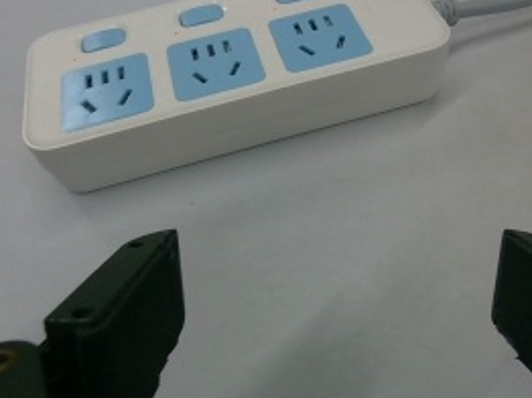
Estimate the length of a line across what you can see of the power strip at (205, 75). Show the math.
True size ≈ 16.7 cm
Edge pixels: (25, 124), (437, 12)
Size in pixels = √((437 − 25)² + (124 − 12)²) = 427 px
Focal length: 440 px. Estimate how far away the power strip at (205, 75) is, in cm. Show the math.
Depth = focal length × true size ÷ size in pixels = 440 × 16.7 ÷ 427 = 17.2 cm
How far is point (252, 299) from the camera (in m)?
0.15
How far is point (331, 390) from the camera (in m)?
0.14
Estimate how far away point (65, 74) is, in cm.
17.3
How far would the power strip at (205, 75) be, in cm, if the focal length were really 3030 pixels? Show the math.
Depth = focal length × true size ÷ size in pixels = 3030 × 16.7 ÷ 427 = 118.5 cm
